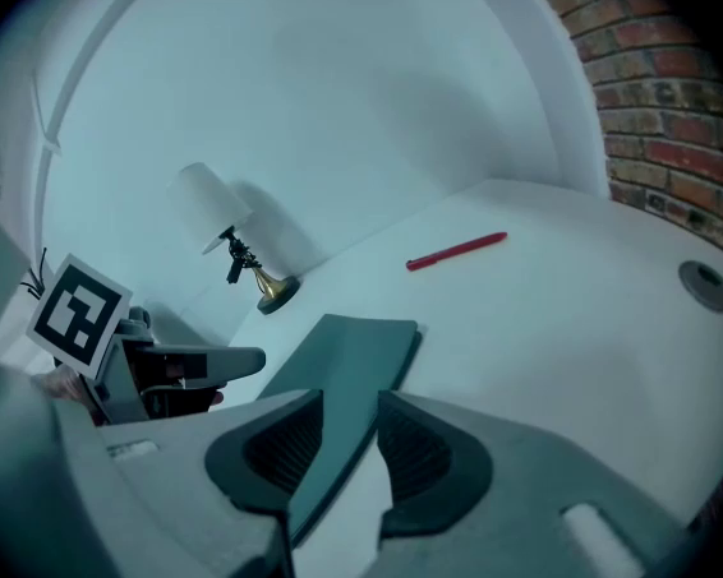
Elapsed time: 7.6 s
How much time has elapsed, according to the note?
The elapsed time is 7.6 seconds.

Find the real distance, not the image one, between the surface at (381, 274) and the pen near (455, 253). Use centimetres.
About 12.0 centimetres

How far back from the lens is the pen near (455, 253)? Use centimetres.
About 25.2 centimetres

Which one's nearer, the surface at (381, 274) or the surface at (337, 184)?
The surface at (381, 274)

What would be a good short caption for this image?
Grippers over a white desk

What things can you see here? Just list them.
Lamp, red pen, flat teal object, white desk, grippers, square marker, brick wall

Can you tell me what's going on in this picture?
A gripper with black-tipped jaws is held over a white desk with a flat teal object, a red pen and a small lamp on it, while a second device with a square marker is visible at the left.

